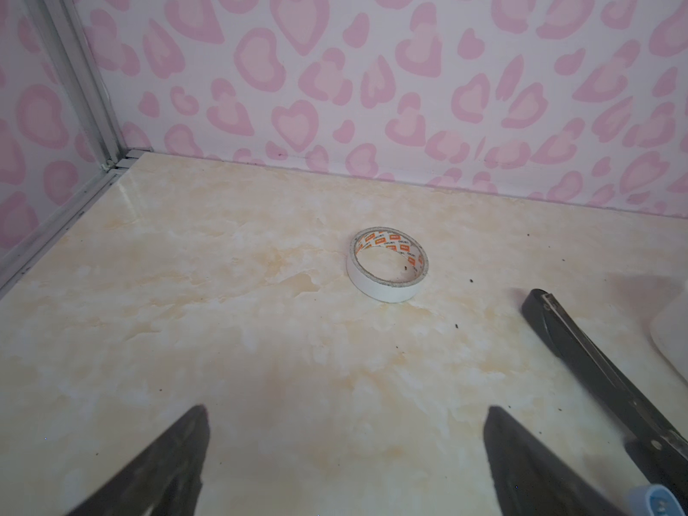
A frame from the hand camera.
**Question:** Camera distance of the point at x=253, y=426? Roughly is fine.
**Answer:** 22 centimetres.

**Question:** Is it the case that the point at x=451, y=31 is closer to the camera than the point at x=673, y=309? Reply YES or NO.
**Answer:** NO.

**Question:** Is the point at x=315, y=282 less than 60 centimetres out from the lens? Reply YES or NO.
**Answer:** YES.

